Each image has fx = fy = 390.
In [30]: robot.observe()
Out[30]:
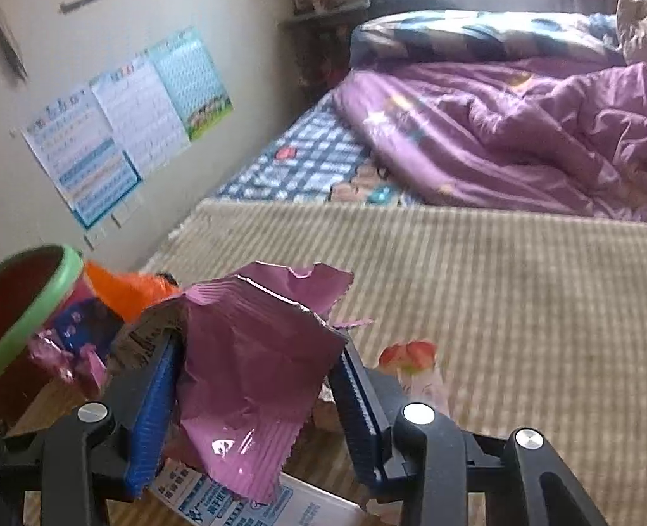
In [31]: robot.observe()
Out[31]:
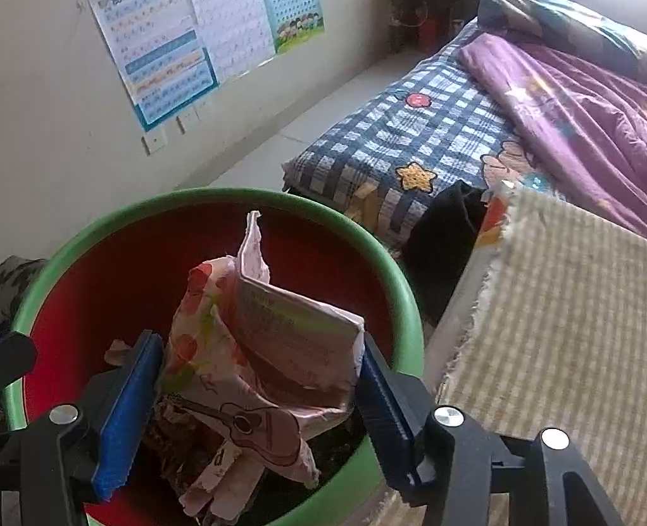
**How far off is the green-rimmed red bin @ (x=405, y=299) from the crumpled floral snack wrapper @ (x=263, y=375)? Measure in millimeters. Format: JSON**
{"estimate_mm": 105}

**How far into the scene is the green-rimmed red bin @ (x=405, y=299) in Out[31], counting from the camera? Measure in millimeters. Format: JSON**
{"estimate_mm": 189}

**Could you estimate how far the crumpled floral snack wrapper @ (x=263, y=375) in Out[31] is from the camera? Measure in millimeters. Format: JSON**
{"estimate_mm": 101}

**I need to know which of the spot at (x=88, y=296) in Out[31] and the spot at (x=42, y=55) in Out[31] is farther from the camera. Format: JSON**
{"estimate": "spot at (x=42, y=55) in Out[31]"}

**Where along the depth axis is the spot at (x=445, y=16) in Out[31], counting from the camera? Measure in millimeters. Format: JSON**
{"estimate_mm": 2188}

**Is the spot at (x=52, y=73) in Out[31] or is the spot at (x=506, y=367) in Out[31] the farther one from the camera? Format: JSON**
{"estimate": "spot at (x=52, y=73) in Out[31]"}

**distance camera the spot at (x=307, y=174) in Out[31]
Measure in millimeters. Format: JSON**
{"estimate_mm": 893}

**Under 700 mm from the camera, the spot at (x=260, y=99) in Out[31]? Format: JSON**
{"estimate": false}

